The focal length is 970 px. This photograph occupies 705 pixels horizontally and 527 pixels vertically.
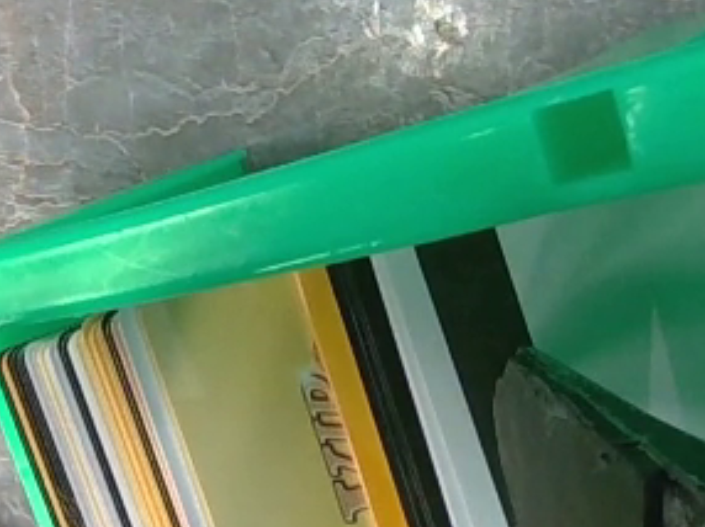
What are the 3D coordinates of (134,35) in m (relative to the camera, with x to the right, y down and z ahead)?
(-0.045, -0.047, 0.193)

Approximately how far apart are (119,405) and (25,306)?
0.036 metres

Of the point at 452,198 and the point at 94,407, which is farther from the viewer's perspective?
the point at 94,407

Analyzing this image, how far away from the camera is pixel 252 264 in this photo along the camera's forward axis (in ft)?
0.370

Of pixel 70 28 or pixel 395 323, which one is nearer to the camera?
pixel 395 323

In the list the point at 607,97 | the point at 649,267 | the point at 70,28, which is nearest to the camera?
the point at 607,97

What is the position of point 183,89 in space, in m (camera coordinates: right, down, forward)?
(-0.034, -0.035, 0.192)

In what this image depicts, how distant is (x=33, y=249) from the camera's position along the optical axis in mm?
123

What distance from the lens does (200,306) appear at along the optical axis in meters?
0.158

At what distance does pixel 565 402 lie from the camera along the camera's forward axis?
0.123 m

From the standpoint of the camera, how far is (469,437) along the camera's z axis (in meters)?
0.163

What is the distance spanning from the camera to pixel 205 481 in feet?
0.533

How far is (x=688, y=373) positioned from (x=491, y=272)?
1.29 inches

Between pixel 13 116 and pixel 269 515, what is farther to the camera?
pixel 13 116

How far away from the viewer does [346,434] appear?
0.565 feet

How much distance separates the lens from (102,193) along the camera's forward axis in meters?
0.210

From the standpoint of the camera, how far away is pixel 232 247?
0.369ft

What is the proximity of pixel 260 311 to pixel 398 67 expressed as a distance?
0.162 feet

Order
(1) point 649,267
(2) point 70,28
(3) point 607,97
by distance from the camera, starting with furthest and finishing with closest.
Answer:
(2) point 70,28, (1) point 649,267, (3) point 607,97

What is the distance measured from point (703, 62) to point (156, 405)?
0.102 m

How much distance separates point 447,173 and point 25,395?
95mm

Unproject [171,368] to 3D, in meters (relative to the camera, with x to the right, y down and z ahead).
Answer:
(-0.030, 0.017, 0.158)
